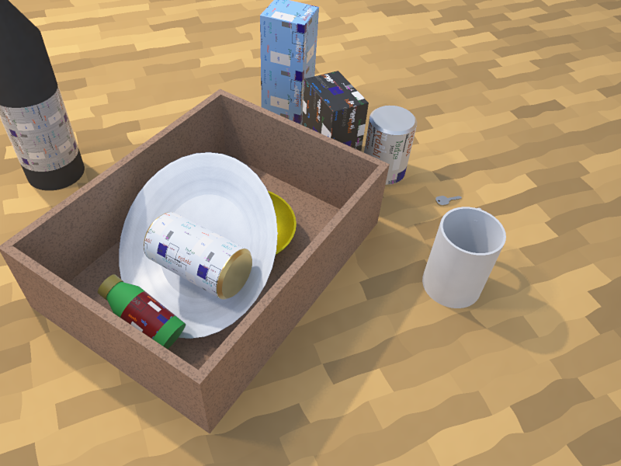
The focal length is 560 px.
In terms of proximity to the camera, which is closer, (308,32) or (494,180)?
(308,32)

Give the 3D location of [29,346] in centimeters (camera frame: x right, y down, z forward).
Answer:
(-34.8, 14.1, 69.1)

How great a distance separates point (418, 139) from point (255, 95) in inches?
12.59

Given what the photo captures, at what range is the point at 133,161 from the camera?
0.758 metres

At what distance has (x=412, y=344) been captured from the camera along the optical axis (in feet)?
2.370

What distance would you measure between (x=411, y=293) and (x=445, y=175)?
0.263 meters

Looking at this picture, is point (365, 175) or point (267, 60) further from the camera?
point (267, 60)

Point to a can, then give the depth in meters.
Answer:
(198, 255), 0.643 meters

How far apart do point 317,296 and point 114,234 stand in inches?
11.86

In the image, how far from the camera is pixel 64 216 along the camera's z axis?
2.277 feet

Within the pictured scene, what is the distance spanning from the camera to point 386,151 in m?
0.866

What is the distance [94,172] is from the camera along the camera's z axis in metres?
0.906

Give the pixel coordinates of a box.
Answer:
[287,56]

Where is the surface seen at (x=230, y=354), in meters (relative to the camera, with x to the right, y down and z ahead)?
(-0.082, 0.126, 0.577)

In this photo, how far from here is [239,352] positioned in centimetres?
59.6

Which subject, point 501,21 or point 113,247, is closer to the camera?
point 113,247

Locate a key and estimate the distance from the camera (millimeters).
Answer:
(445, 199), 902 millimeters

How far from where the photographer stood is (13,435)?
0.618 metres

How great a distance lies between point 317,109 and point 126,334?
431 millimetres

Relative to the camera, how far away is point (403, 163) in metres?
0.894
